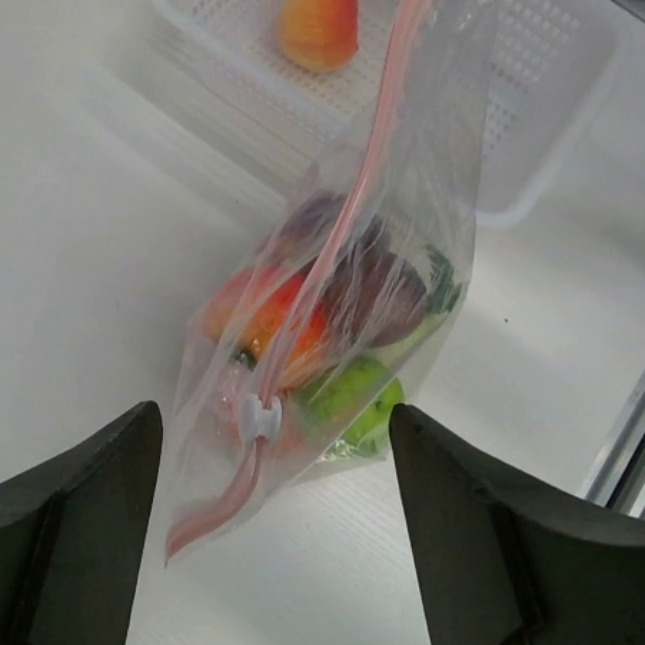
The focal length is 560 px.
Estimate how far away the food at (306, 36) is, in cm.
50.4
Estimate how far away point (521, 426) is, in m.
0.47
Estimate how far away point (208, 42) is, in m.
0.42
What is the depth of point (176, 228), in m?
0.48
